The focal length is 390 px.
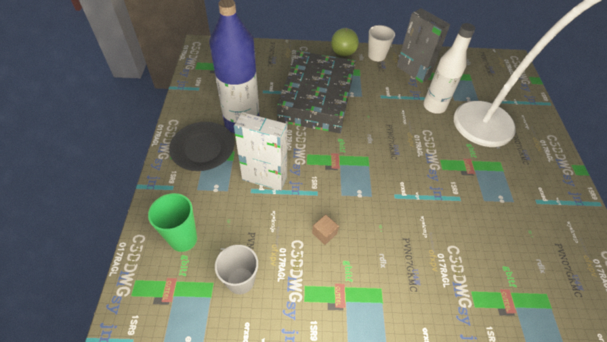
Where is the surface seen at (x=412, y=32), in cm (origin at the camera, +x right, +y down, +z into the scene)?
(28.3, -35.7, 100.7)

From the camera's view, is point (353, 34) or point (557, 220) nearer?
point (557, 220)

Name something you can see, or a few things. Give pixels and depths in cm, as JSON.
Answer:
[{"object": "box", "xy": [422, 44], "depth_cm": 100.4}, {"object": "bottle", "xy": [449, 72], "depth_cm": 90.2}, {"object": "plate", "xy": [201, 146], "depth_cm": 90.8}]

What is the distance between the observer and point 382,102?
102.2 cm

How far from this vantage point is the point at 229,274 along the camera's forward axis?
2.380ft

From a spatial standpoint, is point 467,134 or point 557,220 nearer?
point 557,220

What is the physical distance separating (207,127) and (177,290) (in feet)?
1.286

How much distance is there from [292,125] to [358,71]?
10.86 inches

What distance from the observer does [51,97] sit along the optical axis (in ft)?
7.393

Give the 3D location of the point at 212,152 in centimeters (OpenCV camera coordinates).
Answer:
(-21.0, -4.3, 89.8)

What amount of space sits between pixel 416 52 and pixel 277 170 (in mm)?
530

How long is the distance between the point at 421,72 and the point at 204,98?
23.00 inches

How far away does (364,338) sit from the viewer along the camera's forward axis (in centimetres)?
67.4

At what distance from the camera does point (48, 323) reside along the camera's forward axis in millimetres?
1527

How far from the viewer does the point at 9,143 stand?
2.043 m

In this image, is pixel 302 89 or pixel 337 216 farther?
pixel 302 89

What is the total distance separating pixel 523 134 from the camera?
3.194 feet

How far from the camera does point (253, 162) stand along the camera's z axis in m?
0.794
